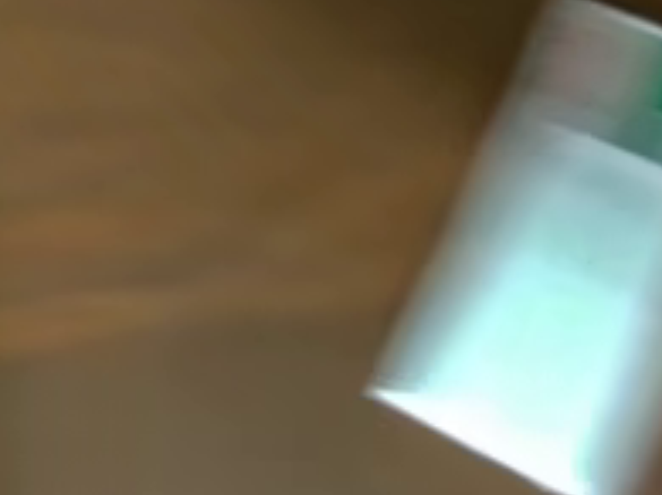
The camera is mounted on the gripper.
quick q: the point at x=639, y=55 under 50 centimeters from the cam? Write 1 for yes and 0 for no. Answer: 1
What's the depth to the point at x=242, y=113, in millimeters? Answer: 331 millimeters.
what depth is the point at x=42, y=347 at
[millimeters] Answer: It's about 322 millimeters away.
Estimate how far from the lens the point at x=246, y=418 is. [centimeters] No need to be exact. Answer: The point at x=246, y=418 sits about 32 centimeters away.
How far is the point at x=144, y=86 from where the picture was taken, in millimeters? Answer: It's 334 millimeters away.
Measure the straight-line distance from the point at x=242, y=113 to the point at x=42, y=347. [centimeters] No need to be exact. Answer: It comes to 9 centimeters.
